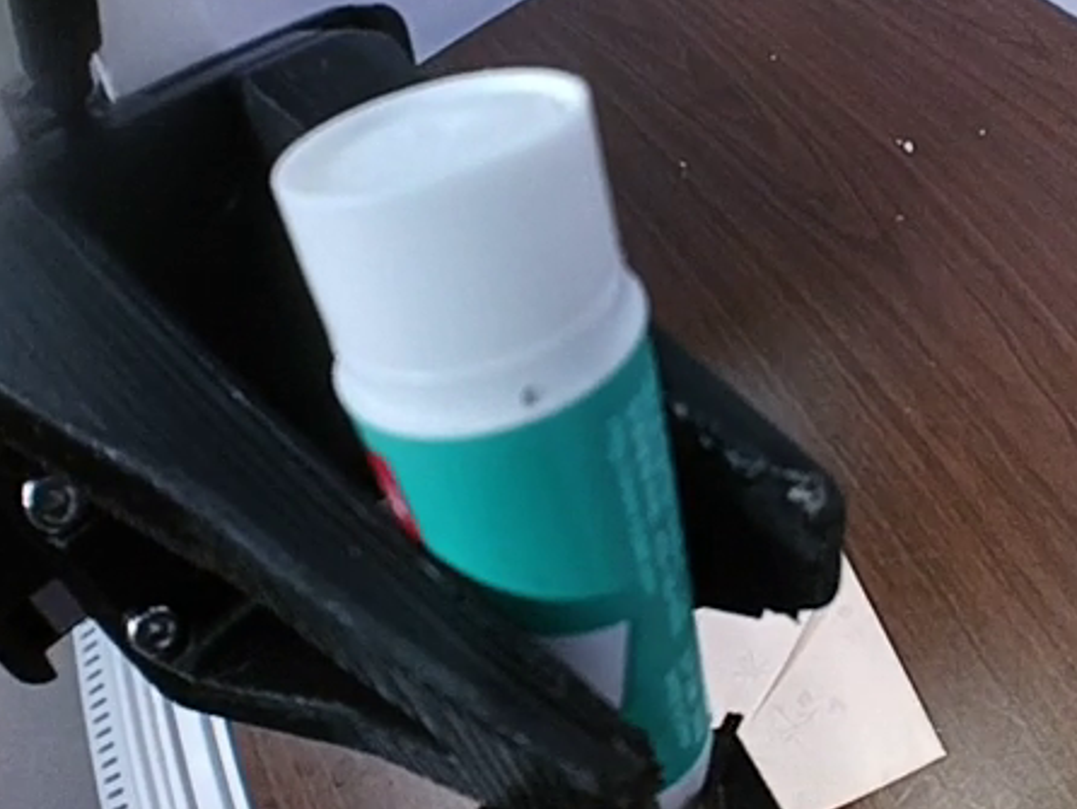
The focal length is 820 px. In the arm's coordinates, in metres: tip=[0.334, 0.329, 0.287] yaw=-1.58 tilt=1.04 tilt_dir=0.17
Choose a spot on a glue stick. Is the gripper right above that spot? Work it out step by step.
Glue stick: at (445, 208)
Where the gripper would land: (624, 769)
Offset right in the image: about 0.016 m, after correcting for the viewing angle (in raw pixels, the point is left of the landing spot)
Offset up in the image: about 0.019 m
Image right, in the arm's axes = (cos(yaw), sin(yaw)) = (cos(-1.58), sin(-1.58)) = (-0.009, -1.000)
Image up, in the arm's axes = (-sin(yaw), cos(yaw)) = (1.000, -0.009)
Move = offset right * image right + offset up * image up = 0.016 * (-0.009, -1.000) + 0.019 * (1.000, -0.009) = (0.019, -0.016) m
Goal = tip + move = (0.334, 0.329) + (0.019, -0.016) = (0.353, 0.313) m
Distance to move = sqrt(0.019^2 + (-0.016)^2) = 0.025 m
Lined up (within 0.02 m)? 0.025 >= 0.02, so no
